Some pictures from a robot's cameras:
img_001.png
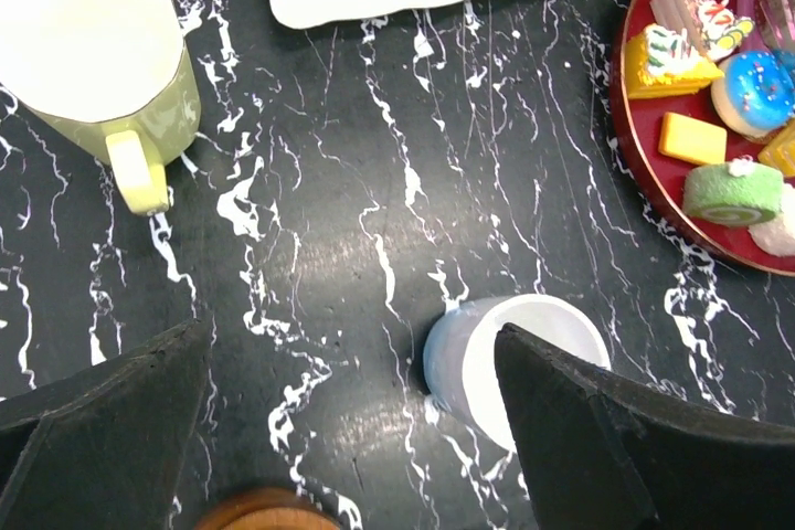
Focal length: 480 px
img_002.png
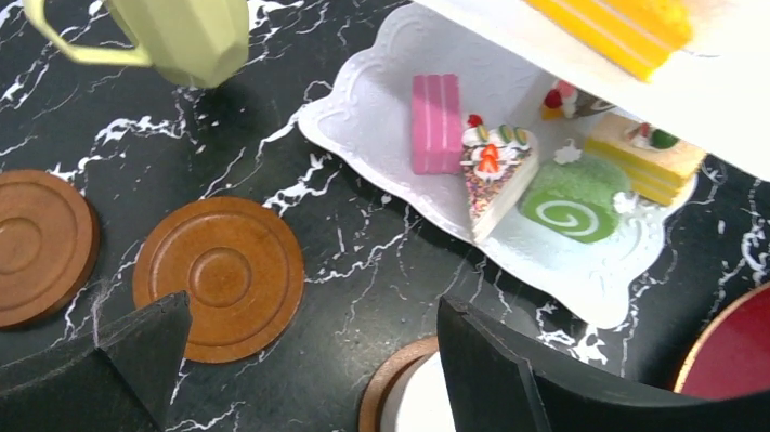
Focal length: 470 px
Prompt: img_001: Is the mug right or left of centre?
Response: left

